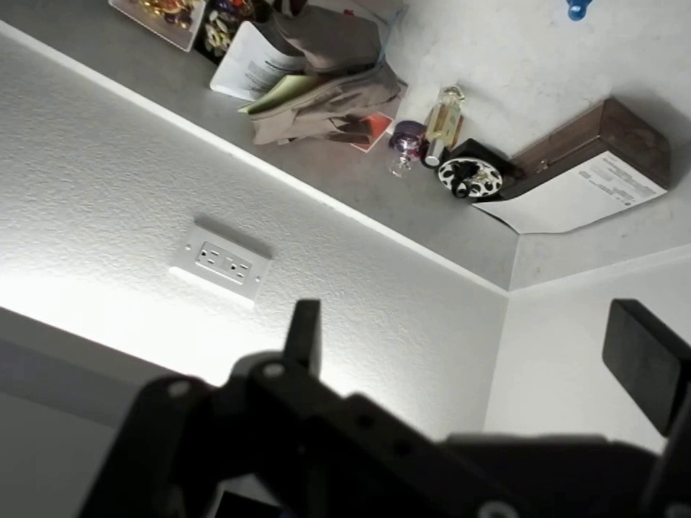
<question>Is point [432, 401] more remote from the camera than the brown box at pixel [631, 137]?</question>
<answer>yes</answer>
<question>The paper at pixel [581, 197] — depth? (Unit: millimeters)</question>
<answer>715 millimeters</answer>
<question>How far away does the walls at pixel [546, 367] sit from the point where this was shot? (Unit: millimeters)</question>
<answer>742 millimeters</answer>
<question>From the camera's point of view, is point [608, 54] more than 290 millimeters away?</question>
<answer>yes</answer>
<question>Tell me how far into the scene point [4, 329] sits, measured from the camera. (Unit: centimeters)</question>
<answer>31 centimeters</answer>
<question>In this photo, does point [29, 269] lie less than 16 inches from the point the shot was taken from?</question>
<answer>no</answer>
